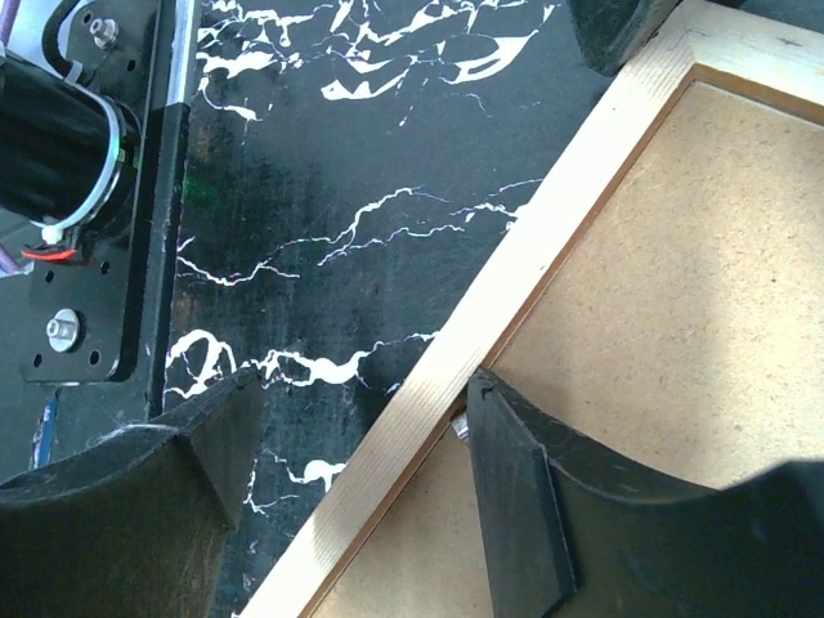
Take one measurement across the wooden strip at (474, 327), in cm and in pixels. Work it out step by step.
Real span ≈ 1.5 cm
Opposite edges: (453, 313), (496, 343)
Span in the image = √((496 - 453)² + (343 - 313)²) = 52 px
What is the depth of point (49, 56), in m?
0.253
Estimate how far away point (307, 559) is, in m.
0.169
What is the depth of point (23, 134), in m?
0.210
